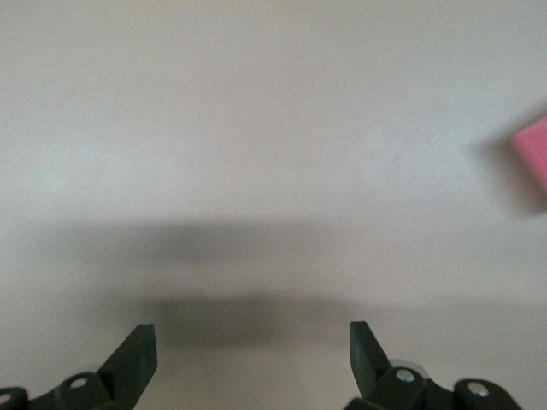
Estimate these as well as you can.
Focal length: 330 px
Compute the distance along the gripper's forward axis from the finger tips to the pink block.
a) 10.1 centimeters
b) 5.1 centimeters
b)
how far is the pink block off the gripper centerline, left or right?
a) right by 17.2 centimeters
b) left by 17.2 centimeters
a)
